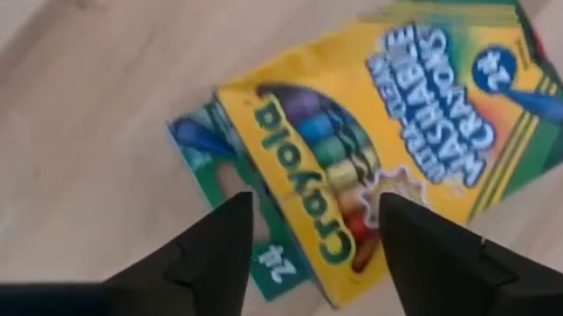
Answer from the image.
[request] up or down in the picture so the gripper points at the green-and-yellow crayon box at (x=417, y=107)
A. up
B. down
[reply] A
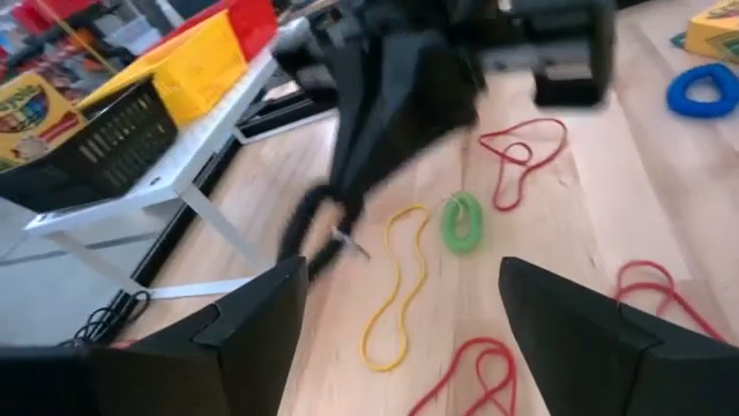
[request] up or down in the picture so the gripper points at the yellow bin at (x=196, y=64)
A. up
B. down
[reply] A
